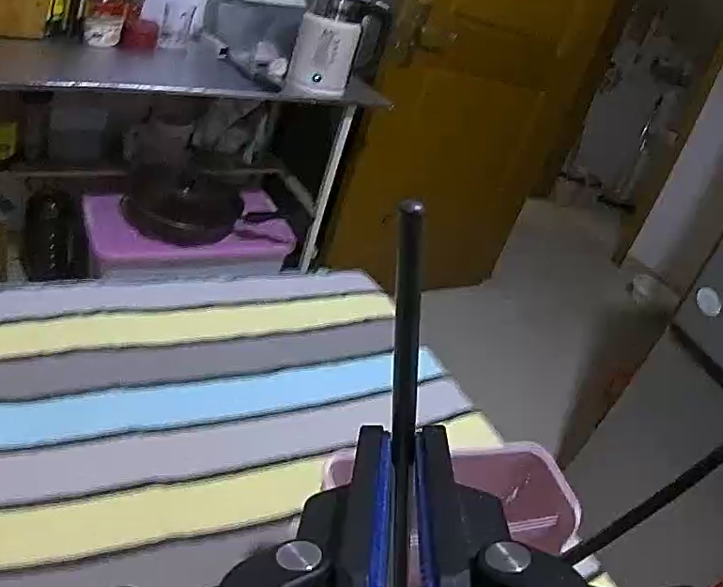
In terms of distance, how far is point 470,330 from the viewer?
1.985 meters

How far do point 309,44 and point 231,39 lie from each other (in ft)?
0.941

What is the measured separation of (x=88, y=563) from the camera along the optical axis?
33.0 centimetres

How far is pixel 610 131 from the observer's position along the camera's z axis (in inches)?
135.80

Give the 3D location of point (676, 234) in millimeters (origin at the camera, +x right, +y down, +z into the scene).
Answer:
(1639, -311, 2685)

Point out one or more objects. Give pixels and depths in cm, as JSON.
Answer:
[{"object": "pink holder", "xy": [535, 496], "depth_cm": 34.2}, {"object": "upright chopstick", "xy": [407, 332], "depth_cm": 10.5}]

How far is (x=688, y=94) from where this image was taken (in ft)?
10.831

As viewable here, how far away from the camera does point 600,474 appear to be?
4.066 ft

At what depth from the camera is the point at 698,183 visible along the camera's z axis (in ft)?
8.318

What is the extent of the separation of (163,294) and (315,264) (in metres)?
1.215

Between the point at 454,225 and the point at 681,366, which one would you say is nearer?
the point at 681,366

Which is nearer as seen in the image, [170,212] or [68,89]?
[68,89]

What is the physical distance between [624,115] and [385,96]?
268.3cm

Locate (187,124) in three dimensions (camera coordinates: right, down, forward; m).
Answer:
(-0.487, -0.463, 1.499)

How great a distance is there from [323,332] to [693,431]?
87.2 centimetres

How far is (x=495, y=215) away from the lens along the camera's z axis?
2.049 m

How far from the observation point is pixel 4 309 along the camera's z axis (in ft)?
1.608

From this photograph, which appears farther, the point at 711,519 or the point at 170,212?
the point at 170,212
